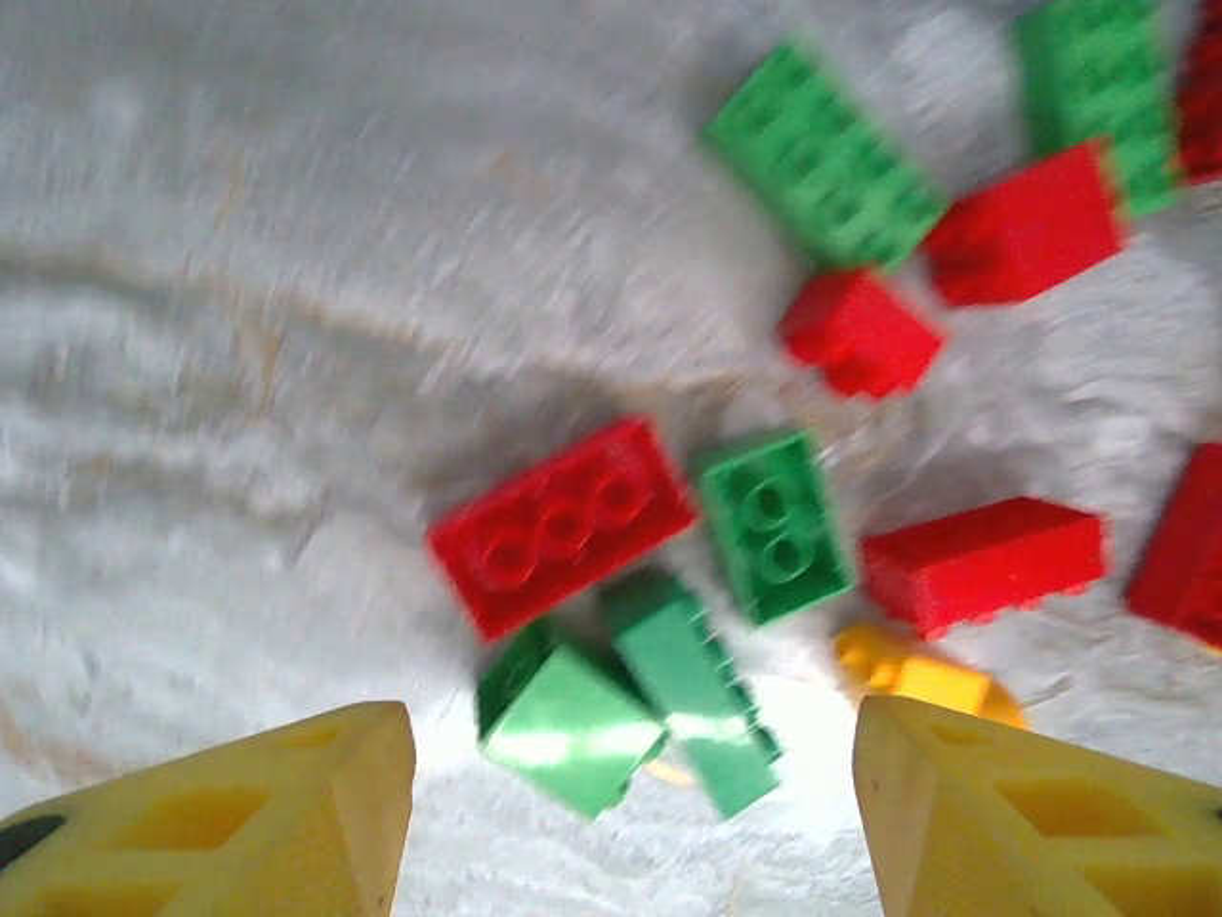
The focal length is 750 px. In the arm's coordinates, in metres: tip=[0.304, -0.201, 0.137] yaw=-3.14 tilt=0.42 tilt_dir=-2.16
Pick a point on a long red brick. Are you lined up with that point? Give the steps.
Long red brick: at (560, 526)
Going straight down, the gripper lands at: (535, 557)
Gap right in the image ≈ 0.007 m
Gap up in the image ≈ 0.007 m
Image right, in the arm's axes = (cos(yaw), sin(yaw)) = (cos(-3.14), sin(-3.14)) = (-1.000, -0.002)
Image up, in the arm's axes = (-sin(yaw), cos(yaw)) = (0.002, -1.000)
Move = gap right × image right + gap up × image up = 0.007 × (-1.000, -0.002) + 0.007 × (0.002, -1.000) = (-0.007, -0.007) m
Target = tip + move = (0.304, -0.201) + (-0.007, -0.007) = (0.297, -0.208) m
Distance to move = √((-0.007)² + (-0.007)²) = 0.010 m
Lined up (within 0.02 m)? 0.010 < 0.02, so yes
